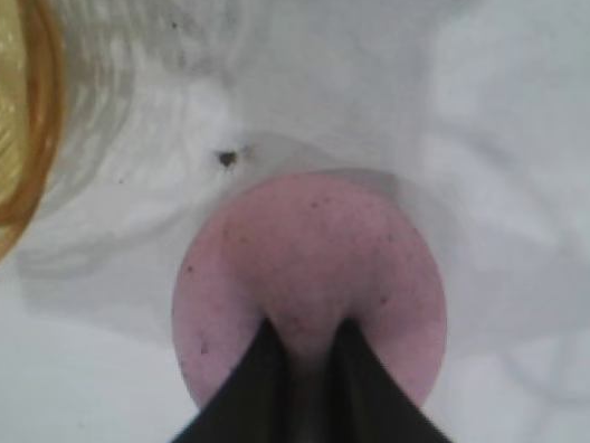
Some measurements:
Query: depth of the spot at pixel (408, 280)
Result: ~132 mm
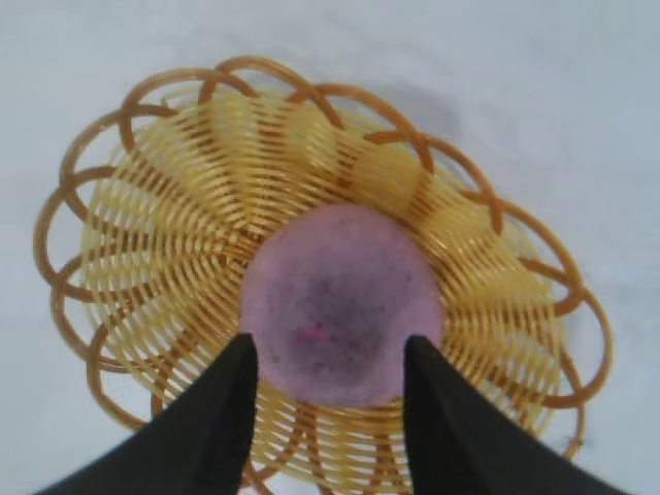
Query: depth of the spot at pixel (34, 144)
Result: ~196 mm
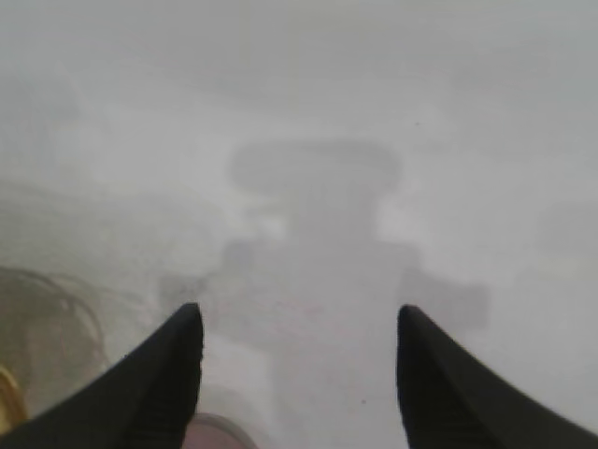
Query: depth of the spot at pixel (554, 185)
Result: ~238 mm
